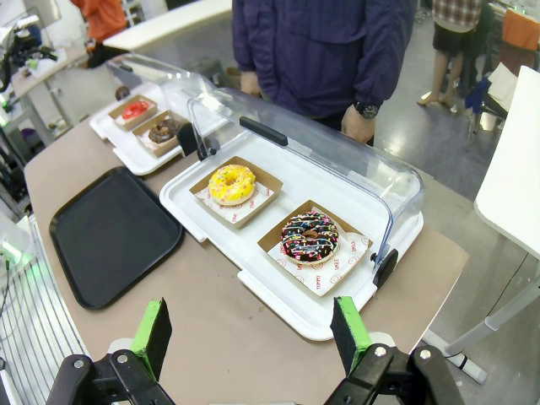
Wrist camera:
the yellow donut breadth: 9.4 centimetres
